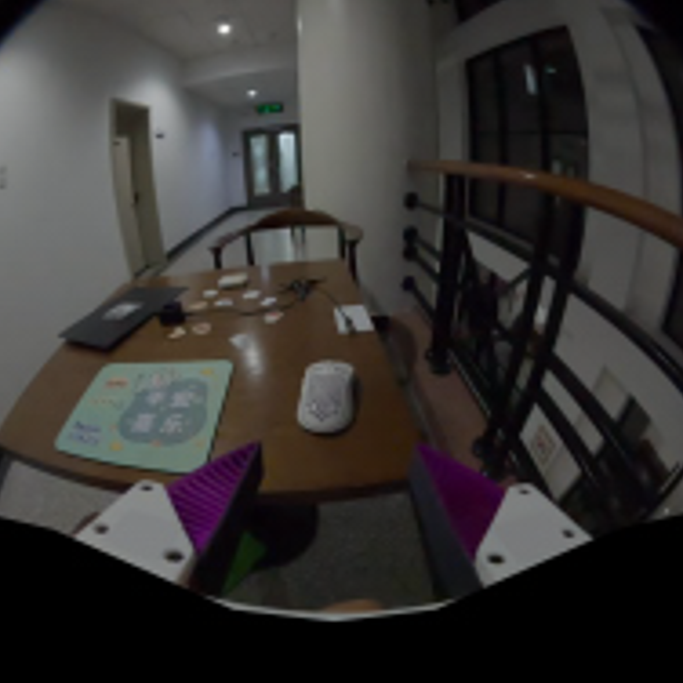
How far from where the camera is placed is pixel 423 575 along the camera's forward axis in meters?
0.739

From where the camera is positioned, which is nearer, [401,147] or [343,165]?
[401,147]

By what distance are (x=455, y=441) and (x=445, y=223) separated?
2.806 feet

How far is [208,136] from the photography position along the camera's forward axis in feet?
14.790

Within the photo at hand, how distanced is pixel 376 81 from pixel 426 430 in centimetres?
168.2

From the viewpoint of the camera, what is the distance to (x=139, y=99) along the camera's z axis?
2.100m

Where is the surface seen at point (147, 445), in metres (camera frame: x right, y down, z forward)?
(-0.237, 0.129, 0.322)

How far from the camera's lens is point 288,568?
780 millimetres

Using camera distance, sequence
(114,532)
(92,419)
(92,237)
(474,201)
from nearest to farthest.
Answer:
(114,532) < (92,419) < (92,237) < (474,201)

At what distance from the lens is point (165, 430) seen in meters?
0.345

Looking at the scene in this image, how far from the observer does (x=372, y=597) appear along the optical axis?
692mm

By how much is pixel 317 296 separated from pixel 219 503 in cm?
61.3

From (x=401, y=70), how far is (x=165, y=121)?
3378mm

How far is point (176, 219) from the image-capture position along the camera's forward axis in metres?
3.817

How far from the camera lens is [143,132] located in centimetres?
251.8

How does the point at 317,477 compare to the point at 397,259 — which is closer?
the point at 317,477

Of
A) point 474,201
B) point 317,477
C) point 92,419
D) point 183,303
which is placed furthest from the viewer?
point 474,201

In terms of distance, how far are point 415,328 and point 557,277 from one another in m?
1.223

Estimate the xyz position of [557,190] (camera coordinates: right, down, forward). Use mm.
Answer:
(422, -287, 453)

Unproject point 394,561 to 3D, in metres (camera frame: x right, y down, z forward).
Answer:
(0.166, 0.680, 0.797)

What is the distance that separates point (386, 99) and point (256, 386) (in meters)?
1.593

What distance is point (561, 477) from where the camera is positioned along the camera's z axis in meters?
0.635

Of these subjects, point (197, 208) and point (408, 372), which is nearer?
point (408, 372)
